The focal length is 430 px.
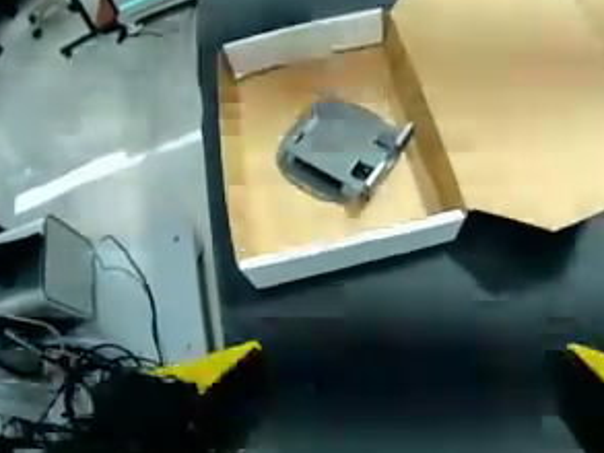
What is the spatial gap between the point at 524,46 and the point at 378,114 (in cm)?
12.7

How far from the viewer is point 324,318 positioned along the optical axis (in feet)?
0.94

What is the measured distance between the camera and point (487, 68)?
27.2cm

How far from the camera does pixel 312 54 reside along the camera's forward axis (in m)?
0.36

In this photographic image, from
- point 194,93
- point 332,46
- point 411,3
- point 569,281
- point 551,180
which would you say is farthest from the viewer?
point 194,93

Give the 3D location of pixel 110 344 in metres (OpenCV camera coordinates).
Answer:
(-0.499, 0.300, 0.997)

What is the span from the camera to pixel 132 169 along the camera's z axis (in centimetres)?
133.2

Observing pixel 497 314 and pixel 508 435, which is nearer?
pixel 508 435

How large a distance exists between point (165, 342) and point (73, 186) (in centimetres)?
72.6

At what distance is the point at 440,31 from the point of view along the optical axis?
297mm

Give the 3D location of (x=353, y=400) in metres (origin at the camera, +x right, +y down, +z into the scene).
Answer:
(0.028, 0.112, 0.262)

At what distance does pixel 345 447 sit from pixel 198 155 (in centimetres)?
115.5

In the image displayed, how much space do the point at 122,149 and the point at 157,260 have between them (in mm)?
510

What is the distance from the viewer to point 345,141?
1.016 feet

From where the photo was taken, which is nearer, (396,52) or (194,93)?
(396,52)

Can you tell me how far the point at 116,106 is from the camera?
1481 mm

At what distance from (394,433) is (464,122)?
0.21 metres

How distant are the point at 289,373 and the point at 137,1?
5.602 ft

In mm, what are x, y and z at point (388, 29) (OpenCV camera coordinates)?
(69, -169, 338)

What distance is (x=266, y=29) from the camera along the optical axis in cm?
40.4

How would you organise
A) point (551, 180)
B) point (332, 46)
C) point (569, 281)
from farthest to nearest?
point (332, 46) > point (569, 281) > point (551, 180)

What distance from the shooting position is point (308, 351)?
280mm

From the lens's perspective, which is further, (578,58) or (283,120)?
(283,120)
